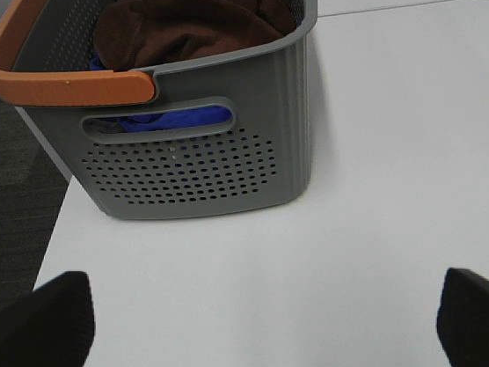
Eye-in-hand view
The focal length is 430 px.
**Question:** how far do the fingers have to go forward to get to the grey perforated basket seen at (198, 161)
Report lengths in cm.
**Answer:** 26.3 cm

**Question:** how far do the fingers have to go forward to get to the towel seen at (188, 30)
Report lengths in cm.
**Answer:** 41.0 cm

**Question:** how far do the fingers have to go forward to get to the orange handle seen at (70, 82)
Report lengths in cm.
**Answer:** 21.0 cm

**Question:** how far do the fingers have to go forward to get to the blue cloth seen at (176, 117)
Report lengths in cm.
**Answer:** 24.5 cm

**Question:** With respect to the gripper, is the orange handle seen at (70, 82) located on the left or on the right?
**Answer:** left

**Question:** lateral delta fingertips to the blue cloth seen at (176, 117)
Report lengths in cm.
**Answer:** left 6.9 cm

